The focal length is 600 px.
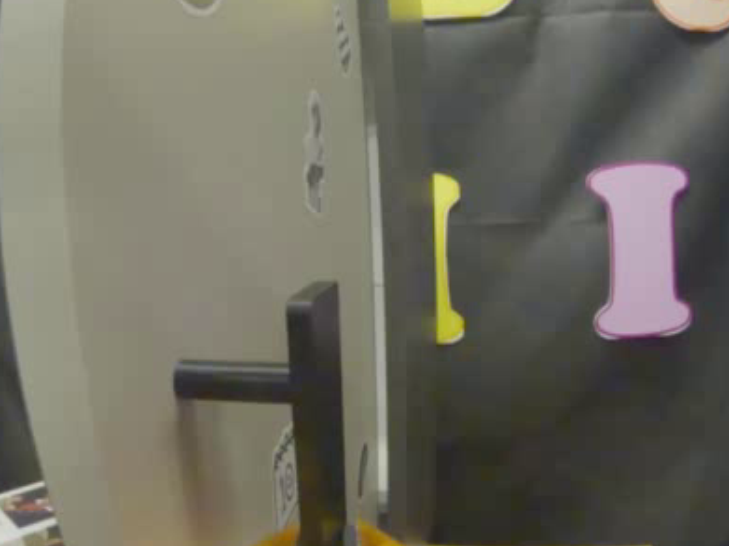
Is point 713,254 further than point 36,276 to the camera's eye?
Yes

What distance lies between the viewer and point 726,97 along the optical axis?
80.5 cm

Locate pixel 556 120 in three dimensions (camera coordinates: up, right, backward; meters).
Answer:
(0.278, 0.307, -0.892)

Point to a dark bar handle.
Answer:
(319, 435)

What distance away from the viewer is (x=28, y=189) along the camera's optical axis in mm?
92

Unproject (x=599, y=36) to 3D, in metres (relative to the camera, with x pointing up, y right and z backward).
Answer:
(0.439, 0.386, -0.848)

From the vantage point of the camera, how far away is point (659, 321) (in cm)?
89.0

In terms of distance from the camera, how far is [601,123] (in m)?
0.873

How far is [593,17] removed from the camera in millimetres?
845

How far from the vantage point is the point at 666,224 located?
0.865 m

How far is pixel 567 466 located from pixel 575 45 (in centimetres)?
81.1

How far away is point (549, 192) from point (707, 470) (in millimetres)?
635

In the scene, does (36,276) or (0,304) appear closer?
(36,276)

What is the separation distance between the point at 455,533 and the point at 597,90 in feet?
3.056

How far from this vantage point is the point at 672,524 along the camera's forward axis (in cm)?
92.0

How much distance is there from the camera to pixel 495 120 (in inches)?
36.13

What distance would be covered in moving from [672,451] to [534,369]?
31.7 centimetres
